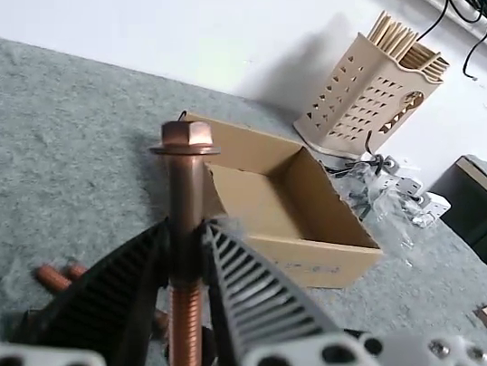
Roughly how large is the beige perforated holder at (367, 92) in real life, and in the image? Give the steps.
Actual size ≈ 15.4 cm
Opposite edges: (331, 153), (397, 61)
Apparent size = √((397 - 331)² + (153 - 61)²) = 113 px
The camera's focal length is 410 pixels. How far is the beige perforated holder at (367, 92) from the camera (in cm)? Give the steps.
Distance = focal length · actual size / apparent size = 410 · 15.4 / 113 = 55.9 cm
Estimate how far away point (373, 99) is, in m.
0.554
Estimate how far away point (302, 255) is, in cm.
29.4
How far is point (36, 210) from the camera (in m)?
0.265
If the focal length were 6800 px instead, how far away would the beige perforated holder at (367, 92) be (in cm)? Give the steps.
Distance = focal length · actual size / apparent size = 6800 · 15.4 / 113 = 926.7 cm
